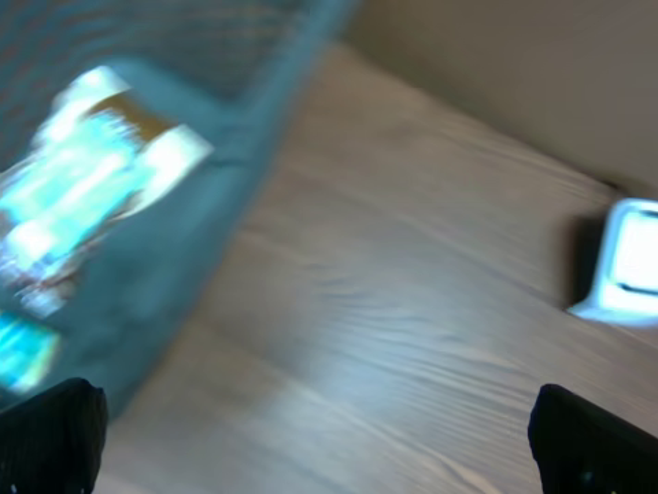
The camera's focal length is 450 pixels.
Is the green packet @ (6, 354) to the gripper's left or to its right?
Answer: Left
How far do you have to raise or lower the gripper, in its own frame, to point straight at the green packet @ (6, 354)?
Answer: Down by 185 mm
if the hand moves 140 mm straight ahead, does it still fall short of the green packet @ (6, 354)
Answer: Yes
